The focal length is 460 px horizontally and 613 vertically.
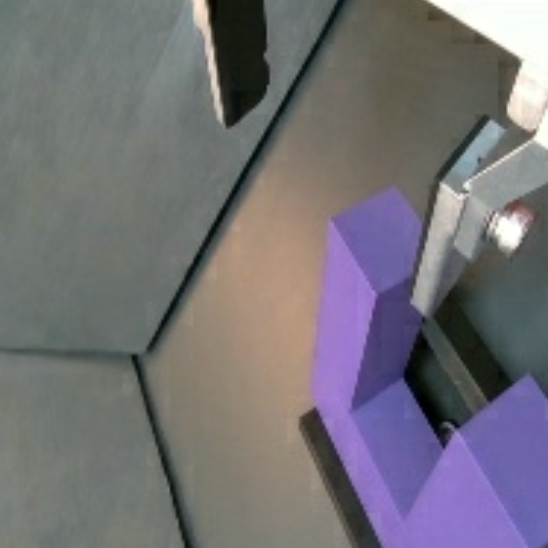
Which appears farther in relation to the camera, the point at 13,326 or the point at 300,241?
the point at 13,326

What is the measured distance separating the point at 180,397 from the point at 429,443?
0.733ft

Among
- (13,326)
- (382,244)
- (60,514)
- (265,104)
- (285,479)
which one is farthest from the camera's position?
(13,326)

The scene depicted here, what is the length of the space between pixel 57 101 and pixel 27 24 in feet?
0.134

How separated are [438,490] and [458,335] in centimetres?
6.2

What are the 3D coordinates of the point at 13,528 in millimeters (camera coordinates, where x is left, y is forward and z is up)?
(192, 346, -141)

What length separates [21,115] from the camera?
13.72 inches

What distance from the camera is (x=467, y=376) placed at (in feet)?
0.552

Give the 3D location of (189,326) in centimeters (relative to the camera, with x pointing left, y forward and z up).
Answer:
(6.7, 36.6, -3.1)

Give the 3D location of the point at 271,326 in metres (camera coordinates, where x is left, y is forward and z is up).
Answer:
(0.002, 0.306, -0.026)

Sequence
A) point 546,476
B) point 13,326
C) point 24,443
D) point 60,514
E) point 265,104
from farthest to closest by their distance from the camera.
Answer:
point 13,326, point 24,443, point 60,514, point 265,104, point 546,476

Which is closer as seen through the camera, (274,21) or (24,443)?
(274,21)

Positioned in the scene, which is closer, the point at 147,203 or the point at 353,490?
the point at 353,490

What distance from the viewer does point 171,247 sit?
14.07 inches

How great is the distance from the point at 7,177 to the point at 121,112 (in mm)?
107

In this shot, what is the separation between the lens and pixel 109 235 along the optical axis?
14.36 inches

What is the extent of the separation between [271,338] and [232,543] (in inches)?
4.26

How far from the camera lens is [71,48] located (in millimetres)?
327

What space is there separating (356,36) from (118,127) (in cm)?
17.5

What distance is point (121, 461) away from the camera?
1.196 feet

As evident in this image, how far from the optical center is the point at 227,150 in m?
0.327

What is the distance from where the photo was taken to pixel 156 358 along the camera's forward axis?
39.1cm

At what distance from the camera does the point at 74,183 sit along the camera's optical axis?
1.172ft
